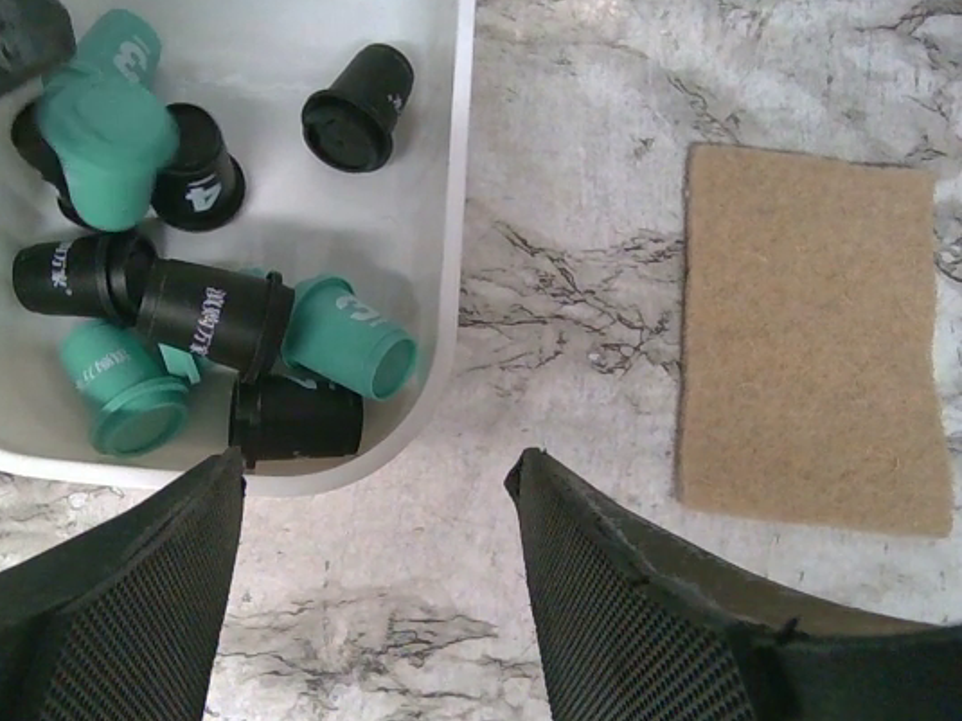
- Quick one: is the brown cloth seen at column 811, row 410 leftward of the tool tip? (Y/N)
- N
- The brown cloth seen at column 811, row 410: how far in front of the fingers, along the direction the hand points? Write numbers in words.
- eight centimetres
